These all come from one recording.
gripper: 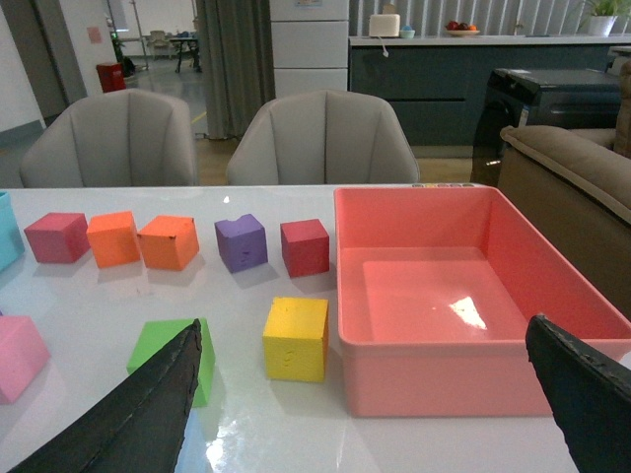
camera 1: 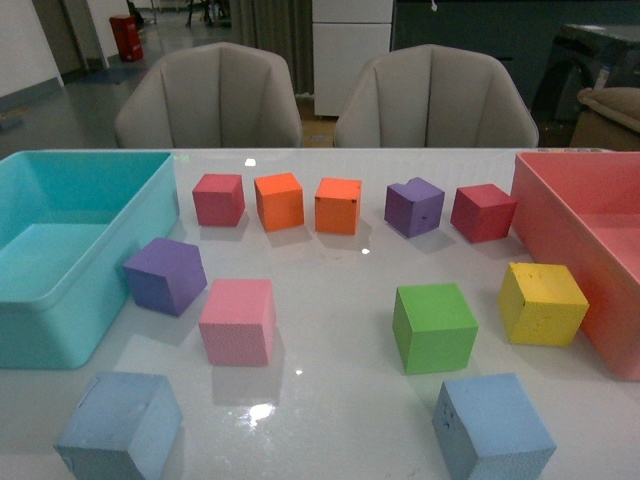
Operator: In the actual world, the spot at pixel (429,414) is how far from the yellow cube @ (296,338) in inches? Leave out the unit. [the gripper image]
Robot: 5.6
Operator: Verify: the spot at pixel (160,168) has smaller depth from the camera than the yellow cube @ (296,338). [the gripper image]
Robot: no
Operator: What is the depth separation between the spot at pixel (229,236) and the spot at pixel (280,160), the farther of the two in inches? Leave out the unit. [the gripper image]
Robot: 18.8
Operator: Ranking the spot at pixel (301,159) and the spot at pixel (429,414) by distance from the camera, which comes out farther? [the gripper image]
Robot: spot at pixel (301,159)
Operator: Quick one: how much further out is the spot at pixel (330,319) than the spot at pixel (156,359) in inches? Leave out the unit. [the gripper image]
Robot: 16.1
